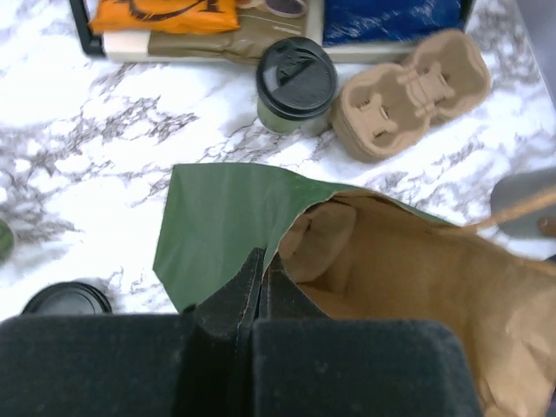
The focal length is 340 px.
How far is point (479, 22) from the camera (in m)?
0.546
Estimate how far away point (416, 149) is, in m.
0.509
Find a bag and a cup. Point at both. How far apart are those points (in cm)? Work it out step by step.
Bag: at (175, 16), depth ~ 38.5 cm
Cup: at (296, 71), depth ~ 35.8 cm
Offset in the image plane ~ 15.7 cm
Depth offset = 38.5 - 35.8 = 2.7 cm
Total distance = sqrt(offset in the image plane**2 + depth offset**2) = sqrt(15.7**2 + 2.7**2) = 15.9 cm
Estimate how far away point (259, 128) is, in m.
0.465
